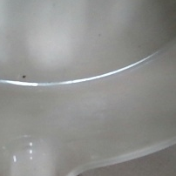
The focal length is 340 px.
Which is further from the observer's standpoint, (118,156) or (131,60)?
(131,60)

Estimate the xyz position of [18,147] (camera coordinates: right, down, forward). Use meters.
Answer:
(-0.032, 0.027, 0.152)

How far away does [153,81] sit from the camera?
17.4 centimetres

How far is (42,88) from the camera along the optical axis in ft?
0.592

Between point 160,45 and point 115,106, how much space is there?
42 mm

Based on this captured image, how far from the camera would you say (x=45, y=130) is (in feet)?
0.528

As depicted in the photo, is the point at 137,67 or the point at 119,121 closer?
the point at 119,121

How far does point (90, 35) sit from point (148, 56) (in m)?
0.032

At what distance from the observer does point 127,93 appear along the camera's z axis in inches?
6.83

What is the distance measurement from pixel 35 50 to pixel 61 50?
1.4 cm

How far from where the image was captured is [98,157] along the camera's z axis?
0.485ft

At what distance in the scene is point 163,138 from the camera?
0.484ft

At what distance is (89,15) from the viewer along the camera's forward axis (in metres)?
0.177

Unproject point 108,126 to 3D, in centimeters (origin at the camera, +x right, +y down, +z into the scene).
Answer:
(0.9, 1.8, 16.1)

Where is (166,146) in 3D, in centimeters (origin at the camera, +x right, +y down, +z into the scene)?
(3.3, 2.5, 14.7)

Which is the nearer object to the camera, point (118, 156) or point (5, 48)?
point (118, 156)

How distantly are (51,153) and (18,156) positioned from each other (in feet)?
0.048

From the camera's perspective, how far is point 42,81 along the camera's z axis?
0.182 meters

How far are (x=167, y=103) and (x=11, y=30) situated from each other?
0.284 ft

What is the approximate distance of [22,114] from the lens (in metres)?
0.167

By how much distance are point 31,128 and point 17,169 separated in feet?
0.073
